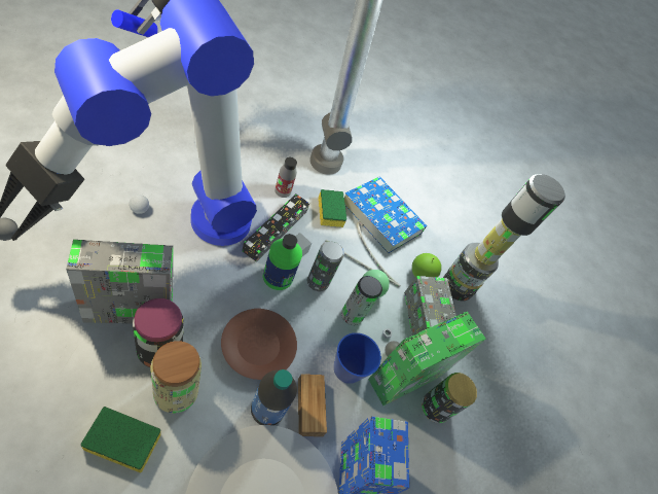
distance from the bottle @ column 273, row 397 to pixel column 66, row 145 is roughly 0.517 m
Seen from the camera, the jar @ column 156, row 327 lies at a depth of 0.851 m.
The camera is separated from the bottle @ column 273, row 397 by 0.838 m.
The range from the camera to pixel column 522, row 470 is 1.016 m.
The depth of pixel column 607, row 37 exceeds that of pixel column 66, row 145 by 1.559 m.
